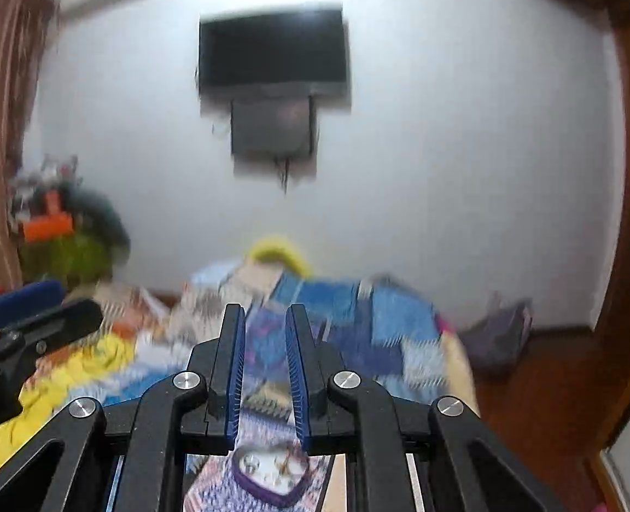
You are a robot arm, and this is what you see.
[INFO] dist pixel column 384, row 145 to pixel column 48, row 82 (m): 2.26
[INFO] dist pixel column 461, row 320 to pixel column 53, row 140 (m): 2.82
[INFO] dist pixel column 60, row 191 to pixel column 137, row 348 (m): 1.14
